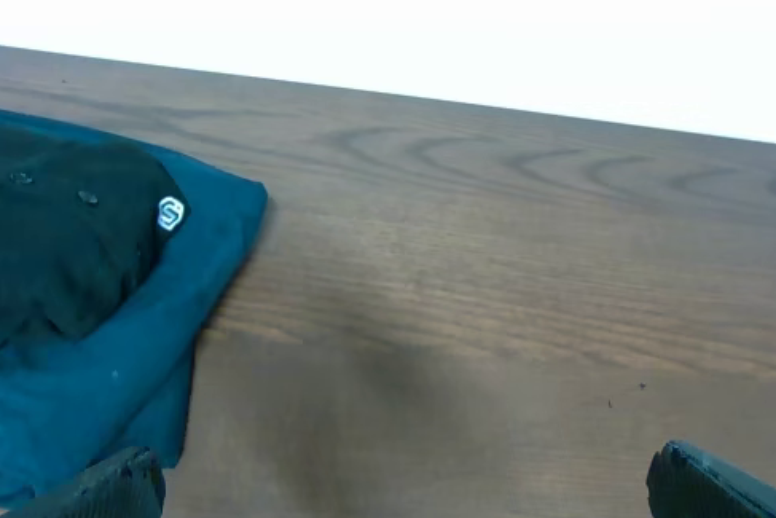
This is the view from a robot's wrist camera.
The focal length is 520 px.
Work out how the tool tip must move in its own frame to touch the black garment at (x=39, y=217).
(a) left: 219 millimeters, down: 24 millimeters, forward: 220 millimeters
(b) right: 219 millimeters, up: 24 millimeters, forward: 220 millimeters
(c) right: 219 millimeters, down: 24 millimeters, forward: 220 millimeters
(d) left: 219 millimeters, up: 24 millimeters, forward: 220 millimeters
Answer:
a
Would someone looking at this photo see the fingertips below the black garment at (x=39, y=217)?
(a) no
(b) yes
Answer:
b
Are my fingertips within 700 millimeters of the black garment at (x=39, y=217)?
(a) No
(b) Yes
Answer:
b
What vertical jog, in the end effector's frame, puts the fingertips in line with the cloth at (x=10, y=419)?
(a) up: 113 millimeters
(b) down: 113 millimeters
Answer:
b
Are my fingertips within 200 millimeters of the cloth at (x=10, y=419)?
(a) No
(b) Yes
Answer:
a
